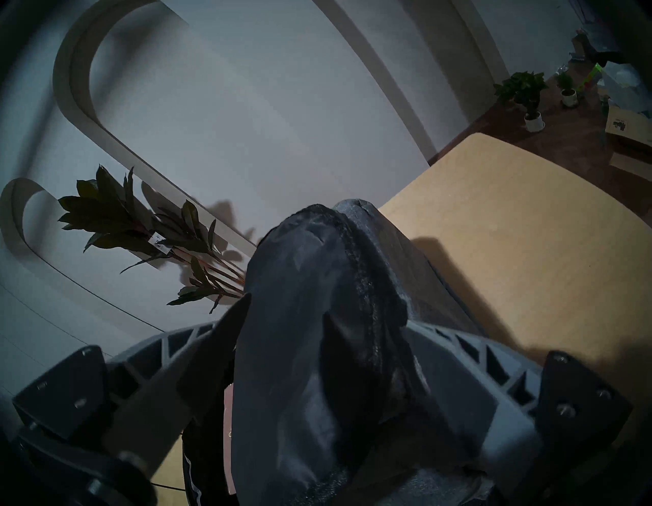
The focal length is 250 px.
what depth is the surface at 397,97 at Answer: Around 1449 mm.
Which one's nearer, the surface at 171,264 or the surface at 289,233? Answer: The surface at 289,233 is nearer.
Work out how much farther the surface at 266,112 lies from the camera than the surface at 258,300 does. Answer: Roughly 1149 mm farther from the camera.
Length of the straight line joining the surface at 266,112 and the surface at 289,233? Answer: It's about 1414 mm.
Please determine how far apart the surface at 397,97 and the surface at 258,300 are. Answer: Close to 1668 mm.
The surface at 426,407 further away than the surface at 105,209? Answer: No
